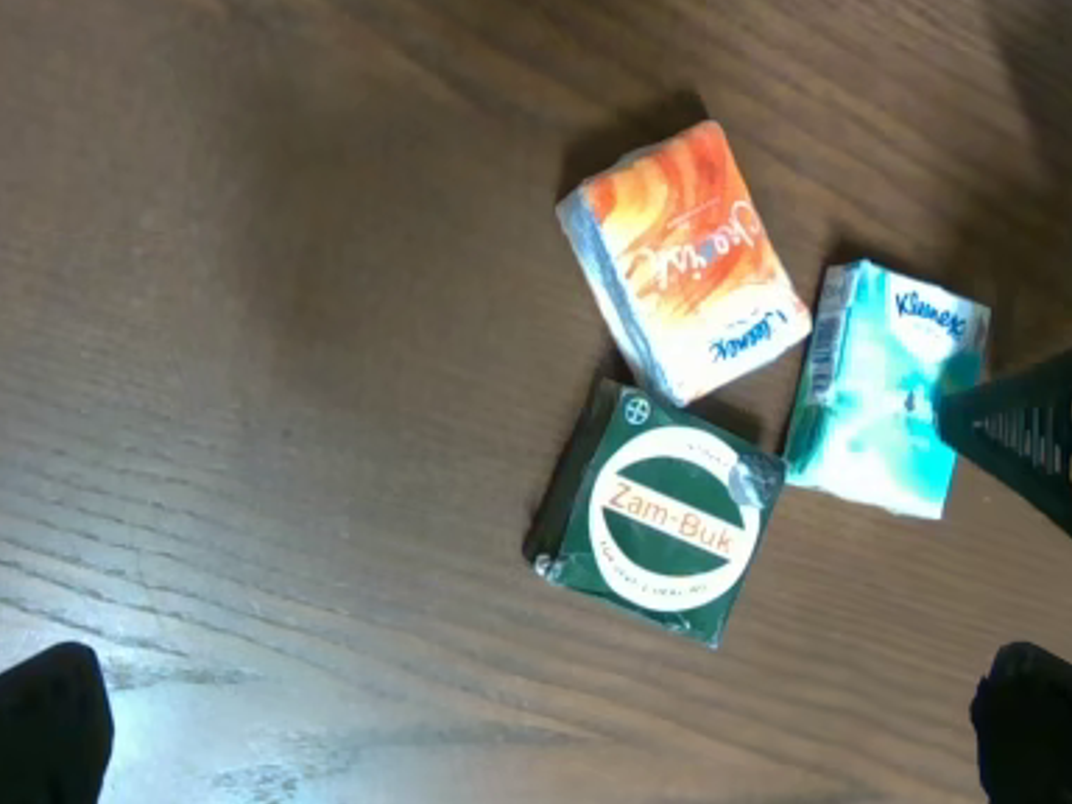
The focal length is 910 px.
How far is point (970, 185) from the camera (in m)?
0.330
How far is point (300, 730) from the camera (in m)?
0.269
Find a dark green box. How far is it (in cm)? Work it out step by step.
Position in the image: (660, 498)
Edges: (558, 471), (755, 550)
Apparent size = √((755 − 558)² + (550 − 471)²) = 212 px
Actual size ≈ 6.6 cm
Depth = focal length × actual size ÷ apparent size = 910 × 6.6 ÷ 212 = 28.3 cm
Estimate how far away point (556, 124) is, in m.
0.288
